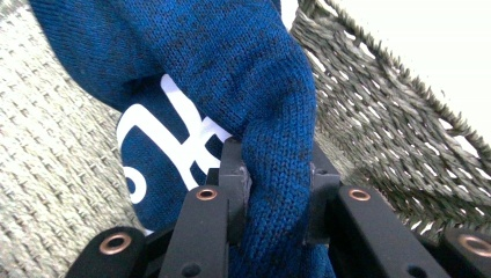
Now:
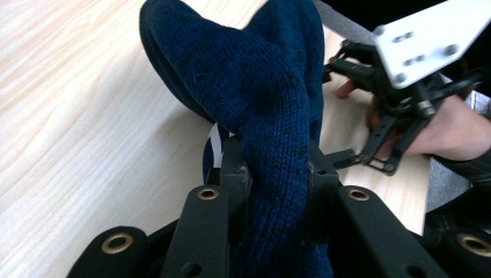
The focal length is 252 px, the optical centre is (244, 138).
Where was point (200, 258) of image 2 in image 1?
on the gripper
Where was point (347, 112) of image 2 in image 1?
out of view
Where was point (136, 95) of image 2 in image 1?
out of view
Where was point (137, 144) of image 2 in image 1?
out of view
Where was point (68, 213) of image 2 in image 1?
out of view
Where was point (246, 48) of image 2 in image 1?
moved
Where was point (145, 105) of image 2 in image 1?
out of view
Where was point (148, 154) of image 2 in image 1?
out of view
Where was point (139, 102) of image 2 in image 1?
out of view
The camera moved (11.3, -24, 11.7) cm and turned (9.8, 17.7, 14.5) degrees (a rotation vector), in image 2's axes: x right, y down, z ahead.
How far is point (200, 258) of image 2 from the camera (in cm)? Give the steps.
In image 1: it moves with the camera, so can't triangulate
Depth by eye ≈ 5.1 cm
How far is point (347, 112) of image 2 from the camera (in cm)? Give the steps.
In image 1: out of view, so can't triangulate
Depth by eye ≈ 31.1 cm
